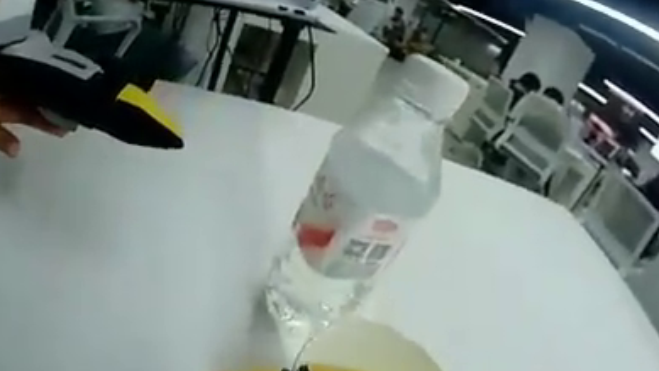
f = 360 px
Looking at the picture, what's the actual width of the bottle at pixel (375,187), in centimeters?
Around 5.2 centimeters across.
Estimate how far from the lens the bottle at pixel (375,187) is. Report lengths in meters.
I'd say 0.157 meters.
